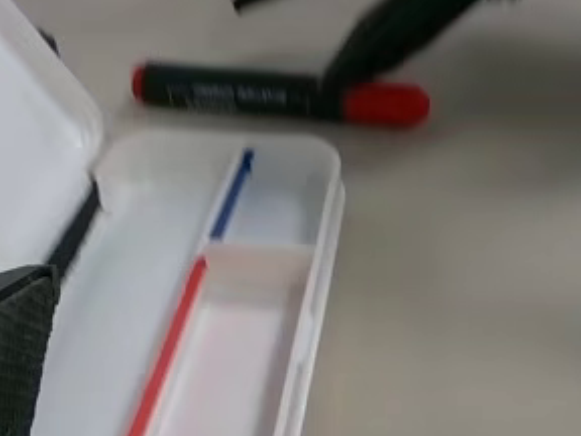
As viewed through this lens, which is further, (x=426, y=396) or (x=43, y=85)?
(x=43, y=85)

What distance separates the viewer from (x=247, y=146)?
0.296 metres

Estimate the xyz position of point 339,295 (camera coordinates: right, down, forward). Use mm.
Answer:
(15, 24, 247)

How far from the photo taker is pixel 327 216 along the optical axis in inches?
10.09

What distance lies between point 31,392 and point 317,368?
0.459 ft

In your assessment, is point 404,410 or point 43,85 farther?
point 43,85

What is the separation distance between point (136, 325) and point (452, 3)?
156 millimetres

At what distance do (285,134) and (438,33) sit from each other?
7.0 centimetres

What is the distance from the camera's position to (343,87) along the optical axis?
0.305m

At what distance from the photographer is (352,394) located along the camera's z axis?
0.216 m

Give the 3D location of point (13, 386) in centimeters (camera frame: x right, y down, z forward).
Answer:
(-3.0, 1.9, 8.6)

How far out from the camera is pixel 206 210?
27.7cm

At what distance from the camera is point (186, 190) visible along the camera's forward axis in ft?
0.941

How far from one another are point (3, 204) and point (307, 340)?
10.4cm

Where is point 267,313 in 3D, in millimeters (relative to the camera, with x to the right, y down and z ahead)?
(-7, 29, 236)

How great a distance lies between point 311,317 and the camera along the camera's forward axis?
0.228 metres

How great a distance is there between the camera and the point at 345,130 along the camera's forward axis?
318mm

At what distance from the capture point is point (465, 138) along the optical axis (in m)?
0.310

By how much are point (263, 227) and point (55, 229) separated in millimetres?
69

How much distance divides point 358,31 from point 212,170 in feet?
0.239
